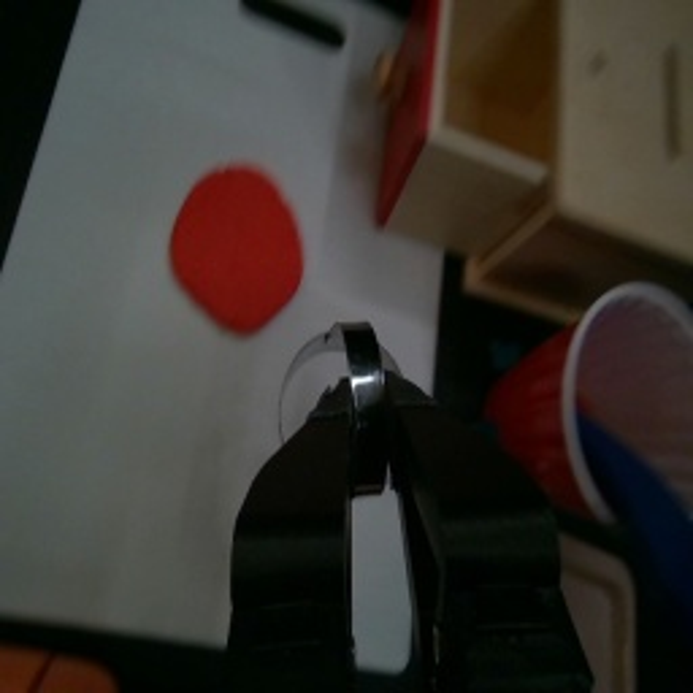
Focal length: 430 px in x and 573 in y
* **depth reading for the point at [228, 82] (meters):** 0.296
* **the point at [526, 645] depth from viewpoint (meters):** 0.065
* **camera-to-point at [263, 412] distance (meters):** 0.255
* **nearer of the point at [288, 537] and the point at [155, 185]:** point at [288, 537]
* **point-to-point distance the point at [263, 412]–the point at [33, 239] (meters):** 0.153
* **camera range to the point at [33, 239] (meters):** 0.243
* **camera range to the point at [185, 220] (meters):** 0.265
